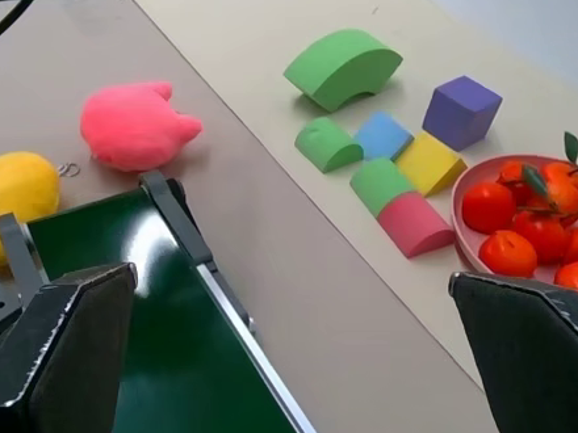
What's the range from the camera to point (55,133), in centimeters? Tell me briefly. The camera sees point (55,133) at a depth of 48.1 centimeters.
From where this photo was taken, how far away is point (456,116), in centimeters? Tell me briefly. The camera is separated from point (456,116) by 51.9 centimeters.
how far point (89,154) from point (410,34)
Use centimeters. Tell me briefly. The actual distance between point (89,154) and point (410,34) is close to 45.8 centimeters.
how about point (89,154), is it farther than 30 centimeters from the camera yes
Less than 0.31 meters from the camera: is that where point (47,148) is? no
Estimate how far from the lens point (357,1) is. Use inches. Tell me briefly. The z-distance from the camera to point (357,1) is 30.7 inches.
